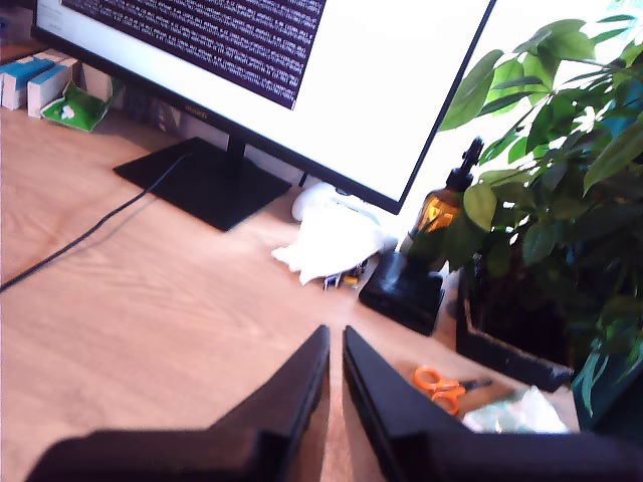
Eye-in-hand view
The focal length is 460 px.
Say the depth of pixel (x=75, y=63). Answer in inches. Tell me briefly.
About 29.3 inches from the camera.
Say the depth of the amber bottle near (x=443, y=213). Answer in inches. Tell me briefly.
About 22.7 inches from the camera.
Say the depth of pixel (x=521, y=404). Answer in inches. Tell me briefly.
About 18.3 inches from the camera.
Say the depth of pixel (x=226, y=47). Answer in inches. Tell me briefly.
About 20.7 inches from the camera.
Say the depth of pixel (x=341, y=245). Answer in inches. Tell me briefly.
About 22.3 inches from the camera.
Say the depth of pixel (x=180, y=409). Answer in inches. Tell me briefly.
About 14.8 inches from the camera.
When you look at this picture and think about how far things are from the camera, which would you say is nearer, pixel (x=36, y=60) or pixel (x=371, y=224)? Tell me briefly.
It looks like pixel (x=371, y=224) is nearer.
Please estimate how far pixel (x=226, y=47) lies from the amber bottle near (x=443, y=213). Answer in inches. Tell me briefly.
12.8 inches or so.
